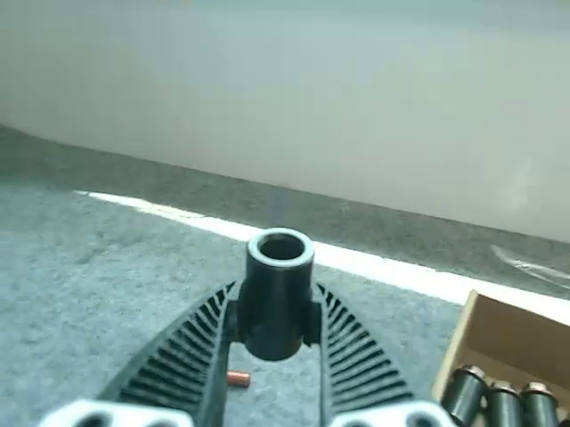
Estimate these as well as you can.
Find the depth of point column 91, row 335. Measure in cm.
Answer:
28.8 cm
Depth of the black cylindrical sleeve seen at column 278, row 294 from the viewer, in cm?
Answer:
11.0 cm
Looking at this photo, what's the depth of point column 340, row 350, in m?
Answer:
0.095 m
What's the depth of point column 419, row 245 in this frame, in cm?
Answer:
41.5 cm
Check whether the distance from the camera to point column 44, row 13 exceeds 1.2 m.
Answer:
no
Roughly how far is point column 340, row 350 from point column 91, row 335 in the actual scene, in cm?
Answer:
25.4 cm
